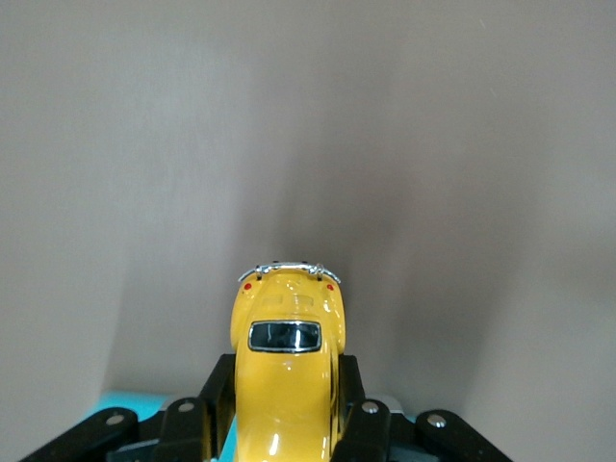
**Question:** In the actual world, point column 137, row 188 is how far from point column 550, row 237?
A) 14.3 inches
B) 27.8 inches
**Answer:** A)

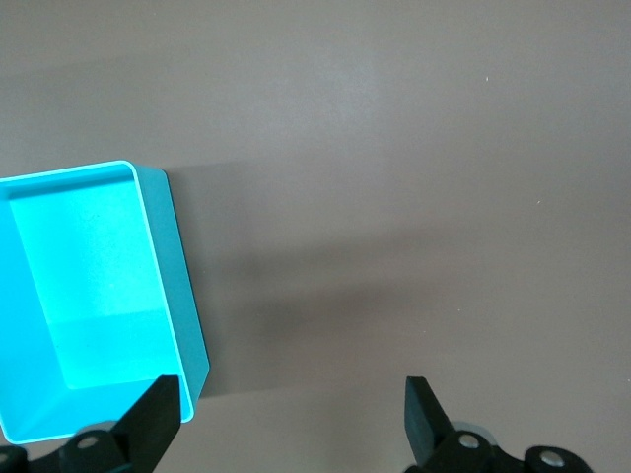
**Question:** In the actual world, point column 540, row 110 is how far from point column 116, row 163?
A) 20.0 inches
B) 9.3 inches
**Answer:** A)

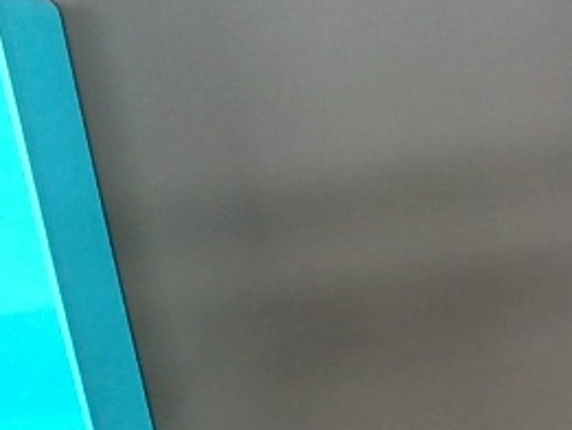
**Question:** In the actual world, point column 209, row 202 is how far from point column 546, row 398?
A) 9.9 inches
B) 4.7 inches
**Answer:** A)

